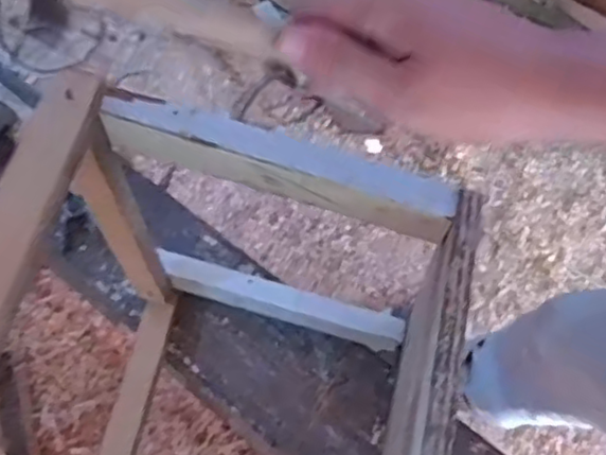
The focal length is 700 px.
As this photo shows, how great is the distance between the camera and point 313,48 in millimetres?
322

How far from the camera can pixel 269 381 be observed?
69.7 cm

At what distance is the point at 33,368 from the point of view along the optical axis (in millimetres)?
1007

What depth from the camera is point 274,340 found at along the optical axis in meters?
0.704

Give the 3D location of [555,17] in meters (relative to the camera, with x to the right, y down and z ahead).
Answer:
(0.531, -0.440, 1.406)

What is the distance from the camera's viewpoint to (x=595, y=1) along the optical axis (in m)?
1.415

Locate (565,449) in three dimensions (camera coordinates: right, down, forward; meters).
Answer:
(0.442, 0.371, 1.178)

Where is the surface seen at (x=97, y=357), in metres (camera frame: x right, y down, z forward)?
(-0.299, 0.190, 1.075)

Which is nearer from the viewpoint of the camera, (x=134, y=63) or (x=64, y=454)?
(x=64, y=454)

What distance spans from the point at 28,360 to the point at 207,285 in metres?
0.458

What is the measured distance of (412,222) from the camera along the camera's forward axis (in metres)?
0.425

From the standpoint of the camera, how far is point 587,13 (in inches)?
55.62

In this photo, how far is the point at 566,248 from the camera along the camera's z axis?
1278mm

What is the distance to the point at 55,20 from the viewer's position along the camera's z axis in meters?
1.516

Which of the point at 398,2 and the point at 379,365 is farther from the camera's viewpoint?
the point at 379,365

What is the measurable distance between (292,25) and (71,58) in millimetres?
1248

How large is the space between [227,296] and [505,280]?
29.41 inches

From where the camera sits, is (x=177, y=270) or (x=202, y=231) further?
(x=202, y=231)

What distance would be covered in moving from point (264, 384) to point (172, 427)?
33.6 centimetres

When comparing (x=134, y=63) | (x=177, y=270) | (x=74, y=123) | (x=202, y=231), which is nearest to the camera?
(x=74, y=123)

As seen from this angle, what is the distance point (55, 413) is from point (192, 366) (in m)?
0.356

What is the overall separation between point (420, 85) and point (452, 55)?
2.0cm

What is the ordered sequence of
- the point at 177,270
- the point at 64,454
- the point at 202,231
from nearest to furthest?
the point at 177,270 < the point at 202,231 < the point at 64,454
